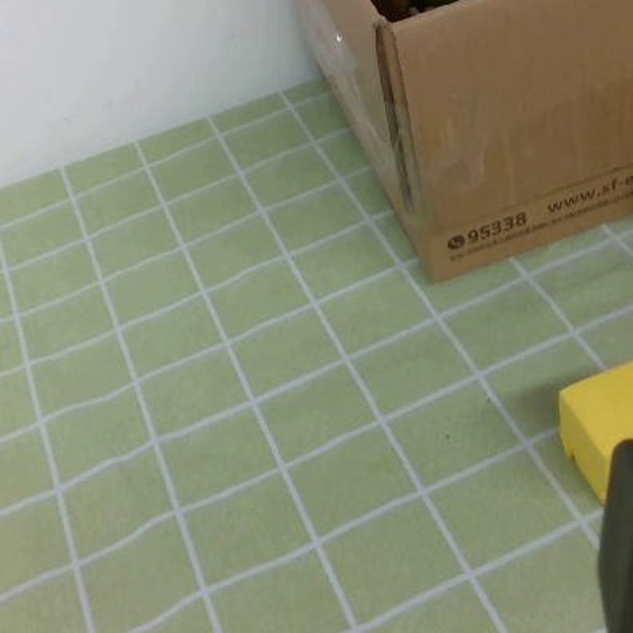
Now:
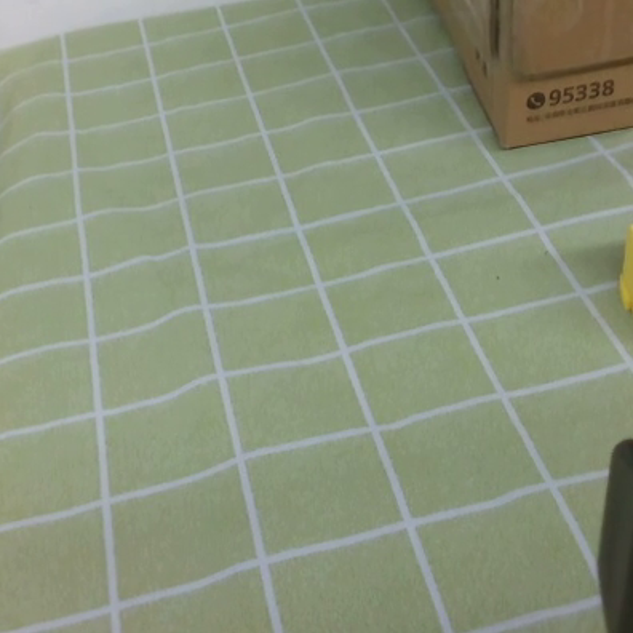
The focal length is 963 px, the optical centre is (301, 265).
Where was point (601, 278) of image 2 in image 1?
[542, 424]
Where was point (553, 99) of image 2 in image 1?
[472, 238]
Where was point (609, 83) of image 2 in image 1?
[521, 215]
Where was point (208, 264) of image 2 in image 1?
[173, 458]
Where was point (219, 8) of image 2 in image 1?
[138, 144]
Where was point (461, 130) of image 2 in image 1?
[390, 264]
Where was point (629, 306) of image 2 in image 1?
[571, 454]
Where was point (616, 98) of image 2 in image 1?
[529, 225]
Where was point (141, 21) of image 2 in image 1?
[63, 169]
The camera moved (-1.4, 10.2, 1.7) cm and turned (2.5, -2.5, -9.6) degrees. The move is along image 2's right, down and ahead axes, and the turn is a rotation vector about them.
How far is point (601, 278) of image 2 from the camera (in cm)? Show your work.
Same point in image 1: (542, 424)
Lens distortion: small
Corrected for the turn = (542, 424) rotated by (-2.5, 2.5, 9.6) degrees = (555, 512)
Shift in y = 512 - 278 = 234 px
Pixels from centre = 512 - 265 = 247 px
Depth = (focal length × move down - pixels from centre × move ahead) / shift = (963 × 10.2 - 247 × 1.7) / 234 = (9822.6 - 419.9) / 234 = 9402.7 / 234 = 40.2 cm
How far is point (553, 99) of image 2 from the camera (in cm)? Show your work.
Same point in image 1: (472, 238)
Lens distortion: small
Corrected for the turn = (472, 238) rotated by (-2.5, 2.5, 9.6) degrees = (514, 312)
Shift in y = 312 - 99 = 213 px
Pixels from centre = 312 - 265 = 47 px
Depth = (focal length × move down - pixels from centre × move ahead) / shift = (963 × 10.2 - 47 × 1.7) / 213 = (9822.6 - 79.9) / 213 = 9742.7 / 213 = 45.7 cm
